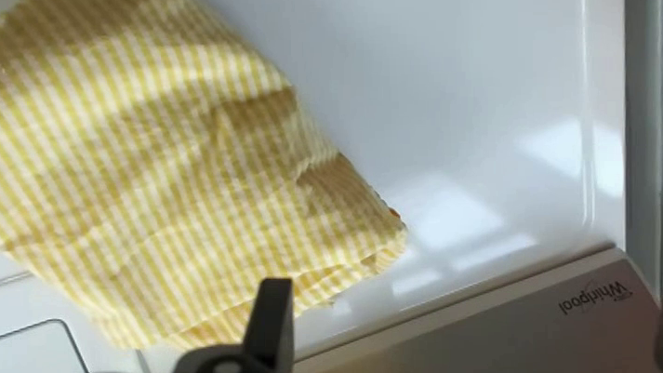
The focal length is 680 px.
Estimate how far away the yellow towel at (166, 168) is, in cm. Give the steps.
True size: about 17.5 cm
Edge pixels: (61, 290), (262, 59)
Apparent size = sqrt((262 - 61)^2 + (290 - 59)^2) = 306 px
Depth = focal length * true size / apparent size = 680 * 17.5 / 306 = 38.9 cm
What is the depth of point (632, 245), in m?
0.690
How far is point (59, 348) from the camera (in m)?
0.477
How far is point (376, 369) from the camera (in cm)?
53.1
